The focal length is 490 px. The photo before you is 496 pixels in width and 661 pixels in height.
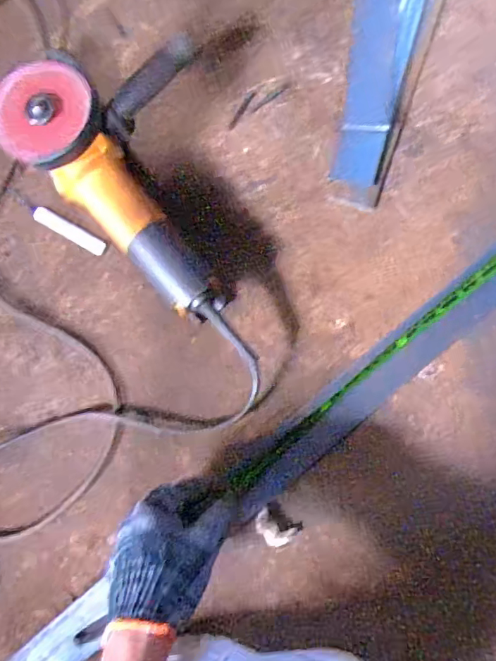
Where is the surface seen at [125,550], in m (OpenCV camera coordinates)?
(-0.096, 0.172, 0.381)

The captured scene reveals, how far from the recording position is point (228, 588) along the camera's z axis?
1.529ft

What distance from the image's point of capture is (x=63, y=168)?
0.477 meters

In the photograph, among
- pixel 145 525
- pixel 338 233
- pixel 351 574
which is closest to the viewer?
pixel 145 525

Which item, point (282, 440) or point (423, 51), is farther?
point (423, 51)

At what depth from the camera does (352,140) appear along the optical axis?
533 mm

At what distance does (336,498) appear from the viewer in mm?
482

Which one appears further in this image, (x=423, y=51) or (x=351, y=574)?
(x=423, y=51)

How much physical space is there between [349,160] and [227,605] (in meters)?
0.469

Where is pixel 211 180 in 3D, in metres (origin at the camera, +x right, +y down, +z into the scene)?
(-0.040, -0.165, 0.533)

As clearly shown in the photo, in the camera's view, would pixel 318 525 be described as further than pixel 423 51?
No

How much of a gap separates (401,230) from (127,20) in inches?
16.21

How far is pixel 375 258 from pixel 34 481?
441mm

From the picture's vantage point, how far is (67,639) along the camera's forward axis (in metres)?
0.483

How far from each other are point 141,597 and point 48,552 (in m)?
0.192

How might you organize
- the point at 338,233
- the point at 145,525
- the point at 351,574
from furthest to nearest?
the point at 338,233, the point at 351,574, the point at 145,525

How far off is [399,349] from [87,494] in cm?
35.2

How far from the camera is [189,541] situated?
380 millimetres

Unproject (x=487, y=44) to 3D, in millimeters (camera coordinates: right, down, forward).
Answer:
(270, -322, 549)

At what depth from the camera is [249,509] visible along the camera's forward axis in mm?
477

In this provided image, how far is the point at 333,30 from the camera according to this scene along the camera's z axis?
56.2 cm

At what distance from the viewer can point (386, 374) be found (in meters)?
0.494

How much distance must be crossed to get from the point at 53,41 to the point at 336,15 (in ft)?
1.104
